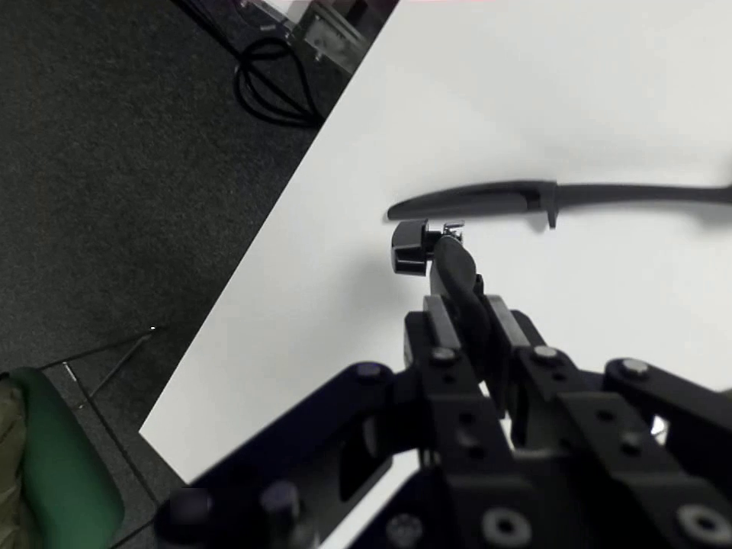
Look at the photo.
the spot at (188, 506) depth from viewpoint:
83 mm
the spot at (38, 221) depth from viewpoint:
1650 mm
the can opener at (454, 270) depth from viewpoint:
184 mm
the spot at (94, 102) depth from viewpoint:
1536 mm
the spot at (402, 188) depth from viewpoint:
439 mm
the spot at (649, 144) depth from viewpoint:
371 mm
